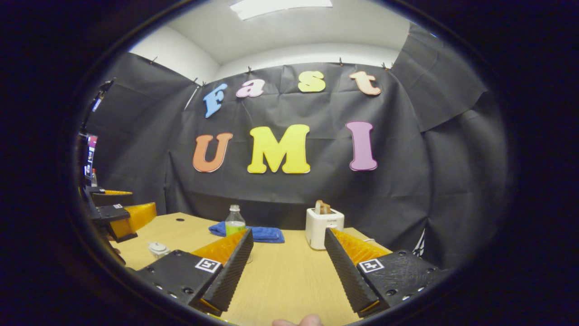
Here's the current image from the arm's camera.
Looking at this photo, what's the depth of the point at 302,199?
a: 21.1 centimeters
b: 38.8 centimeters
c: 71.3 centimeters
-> c
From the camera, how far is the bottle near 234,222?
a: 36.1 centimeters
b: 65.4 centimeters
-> a
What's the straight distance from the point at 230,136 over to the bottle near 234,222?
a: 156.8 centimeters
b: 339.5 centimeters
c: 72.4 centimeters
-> c
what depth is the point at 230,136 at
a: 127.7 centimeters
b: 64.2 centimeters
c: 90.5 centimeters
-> c
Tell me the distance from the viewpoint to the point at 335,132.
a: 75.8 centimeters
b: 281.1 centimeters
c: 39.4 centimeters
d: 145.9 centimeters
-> a
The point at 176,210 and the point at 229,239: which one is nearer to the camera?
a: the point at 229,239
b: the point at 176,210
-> a
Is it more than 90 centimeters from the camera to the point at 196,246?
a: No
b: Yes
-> a
